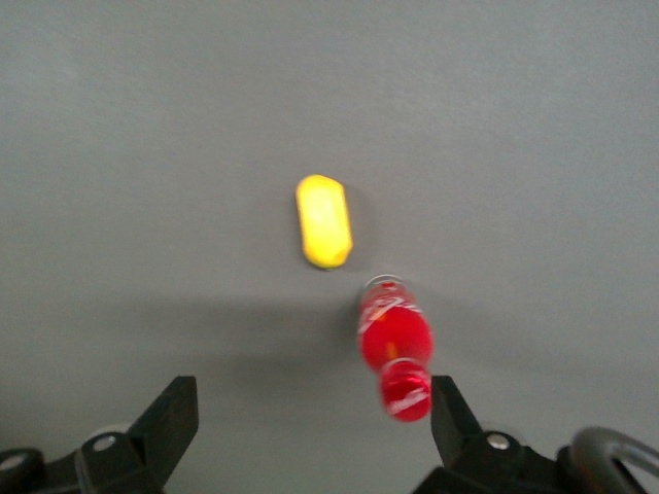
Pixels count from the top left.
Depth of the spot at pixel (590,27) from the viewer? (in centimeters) about 33.7 cm
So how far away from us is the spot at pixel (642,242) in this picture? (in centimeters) about 36.3 cm
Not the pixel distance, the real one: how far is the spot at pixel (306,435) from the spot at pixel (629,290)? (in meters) about 0.344 m
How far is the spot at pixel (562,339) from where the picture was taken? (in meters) about 0.379 m
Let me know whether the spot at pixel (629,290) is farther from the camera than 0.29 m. yes
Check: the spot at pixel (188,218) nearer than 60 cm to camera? yes
